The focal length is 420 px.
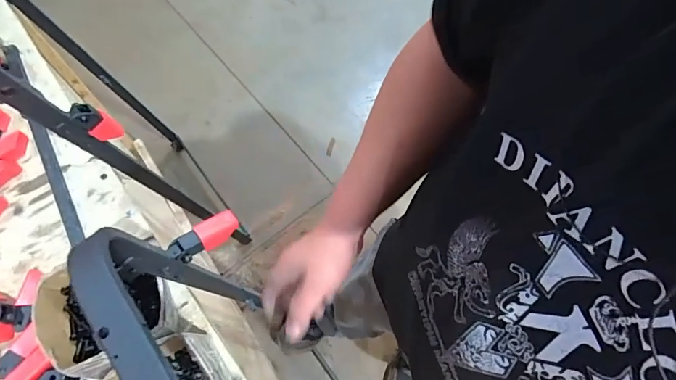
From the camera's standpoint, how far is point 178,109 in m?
1.734

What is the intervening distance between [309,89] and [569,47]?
70.12 inches

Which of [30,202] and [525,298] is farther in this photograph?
[30,202]

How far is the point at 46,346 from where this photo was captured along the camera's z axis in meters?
0.536

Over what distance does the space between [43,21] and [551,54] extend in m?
1.218

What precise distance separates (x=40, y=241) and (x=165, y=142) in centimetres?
109.6

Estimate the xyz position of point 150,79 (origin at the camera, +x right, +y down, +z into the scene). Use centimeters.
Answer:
(-79.5, -46.9, 178.4)

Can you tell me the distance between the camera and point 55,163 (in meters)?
0.709

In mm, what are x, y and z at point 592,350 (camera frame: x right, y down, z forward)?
(150, 95, 249)

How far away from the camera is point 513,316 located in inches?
11.22

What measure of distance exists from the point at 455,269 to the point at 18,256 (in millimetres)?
694

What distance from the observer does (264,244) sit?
1452mm

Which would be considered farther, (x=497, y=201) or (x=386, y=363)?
(x=386, y=363)

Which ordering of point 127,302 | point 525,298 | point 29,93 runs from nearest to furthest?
point 525,298, point 127,302, point 29,93

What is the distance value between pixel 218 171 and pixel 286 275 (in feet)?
3.794

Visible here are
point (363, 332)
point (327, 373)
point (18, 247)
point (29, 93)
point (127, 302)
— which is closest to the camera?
point (127, 302)

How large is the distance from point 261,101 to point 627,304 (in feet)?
5.899

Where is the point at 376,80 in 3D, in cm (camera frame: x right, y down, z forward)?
(17.0, -48.2, 184.6)

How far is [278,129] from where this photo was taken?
1.818 meters

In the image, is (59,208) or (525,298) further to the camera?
(59,208)

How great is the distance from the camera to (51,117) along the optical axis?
0.589 metres

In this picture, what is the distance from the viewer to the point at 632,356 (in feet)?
0.729

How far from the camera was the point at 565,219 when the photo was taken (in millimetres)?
233
